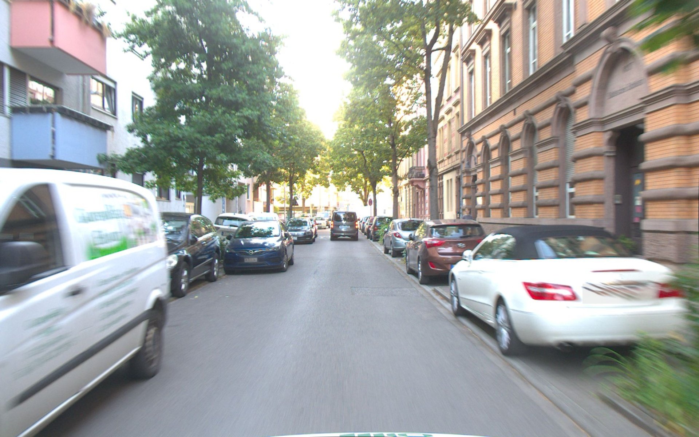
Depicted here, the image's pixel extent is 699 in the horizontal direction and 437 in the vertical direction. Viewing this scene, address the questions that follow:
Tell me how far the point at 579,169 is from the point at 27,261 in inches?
591

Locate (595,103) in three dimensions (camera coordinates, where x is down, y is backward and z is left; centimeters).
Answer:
(-271, -1498, -612)

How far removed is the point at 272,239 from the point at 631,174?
32.1ft

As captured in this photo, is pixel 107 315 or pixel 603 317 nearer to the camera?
pixel 107 315

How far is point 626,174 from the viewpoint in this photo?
14.9 metres

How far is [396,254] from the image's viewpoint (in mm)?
23472

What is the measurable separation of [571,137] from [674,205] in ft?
23.1

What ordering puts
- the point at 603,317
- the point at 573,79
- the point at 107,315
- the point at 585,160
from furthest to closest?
the point at 573,79, the point at 585,160, the point at 603,317, the point at 107,315

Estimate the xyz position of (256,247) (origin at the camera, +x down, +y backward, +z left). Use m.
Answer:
(0.86, -16.43, 2.75)

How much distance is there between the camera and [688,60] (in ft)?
13.6

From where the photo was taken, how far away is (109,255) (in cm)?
467

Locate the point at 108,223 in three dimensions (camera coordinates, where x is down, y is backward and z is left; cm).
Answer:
(6, -479, 201)

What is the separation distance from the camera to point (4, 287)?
3.23 meters

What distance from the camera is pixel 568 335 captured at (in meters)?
5.75

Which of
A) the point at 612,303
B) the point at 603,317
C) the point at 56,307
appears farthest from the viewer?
the point at 603,317

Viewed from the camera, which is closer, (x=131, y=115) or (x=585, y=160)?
(x=585, y=160)

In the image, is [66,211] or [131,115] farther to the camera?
[131,115]

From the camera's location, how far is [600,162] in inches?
589

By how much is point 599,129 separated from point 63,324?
1412 cm

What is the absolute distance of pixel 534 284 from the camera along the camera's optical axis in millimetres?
6029

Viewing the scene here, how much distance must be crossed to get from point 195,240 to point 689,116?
34.0 feet

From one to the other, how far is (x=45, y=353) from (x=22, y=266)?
2.02 feet

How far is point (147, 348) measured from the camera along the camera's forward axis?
570 cm
